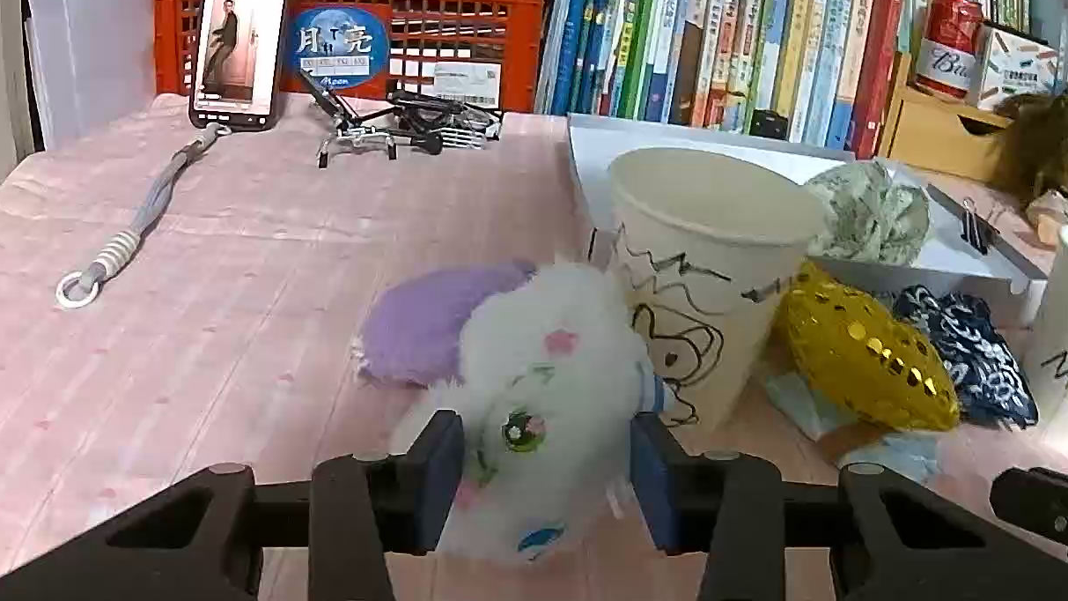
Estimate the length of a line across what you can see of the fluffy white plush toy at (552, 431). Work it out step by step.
Real span ≈ 4.3 cm
Opposite edges: (460, 371), (621, 477)
Apparent span = √((621 − 460)² + (477 − 371)²) = 193 px
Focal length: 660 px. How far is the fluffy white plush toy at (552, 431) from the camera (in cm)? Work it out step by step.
Depth = focal length × real span ÷ apparent span = 660 × 4.3 ÷ 193 = 14.7 cm
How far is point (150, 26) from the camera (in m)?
0.515
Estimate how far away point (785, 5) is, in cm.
61.0
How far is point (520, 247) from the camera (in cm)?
35.9
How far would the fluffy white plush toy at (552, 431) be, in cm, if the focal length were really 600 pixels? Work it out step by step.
Depth = focal length × real span ÷ apparent span = 600 × 4.3 ÷ 193 = 13.4 cm
